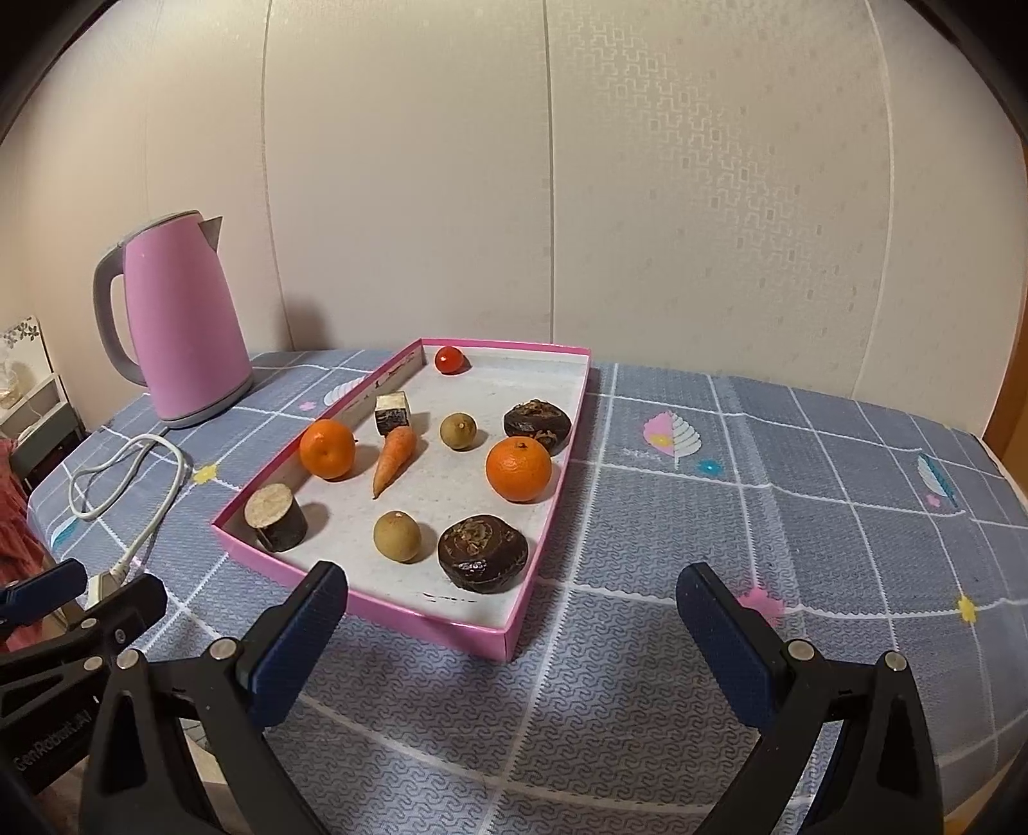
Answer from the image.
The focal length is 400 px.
In a copy of this image mirrored left-to-right, is the tomato near 448,360 to the left or right of the kettle? left
In a depth map coloured red for near and blue for far, would the tomato near 448,360 be bluer than the kiwi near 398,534? yes
When the wrist drifts left in the image from above the kiwi, is it going toward or away from the kettle? toward
